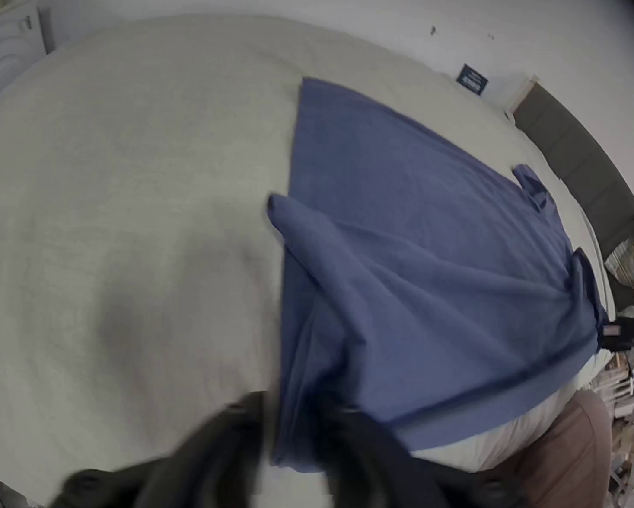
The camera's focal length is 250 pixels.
The spot at (303, 173) has a depth from the camera of 194 mm.
The estimated distance from the spot at (315, 183) to the spot at (440, 342) is 157 mm.
The 3D distance between the spot at (254, 171) and the spot at (303, 173) comes to 39 mm.
The camera's distance to the spot at (421, 317) comes out to 170 mm.
From the viewpoint of this photo, the spot at (254, 171) is 178 mm away.
The Euclidean distance from the spot at (138, 252) to the spot at (295, 159) measures 140 mm.
The spot at (295, 159) lies at roughly 198 mm from the camera.
Relative to the camera, the spot at (440, 342) sits at a depth of 167 mm.
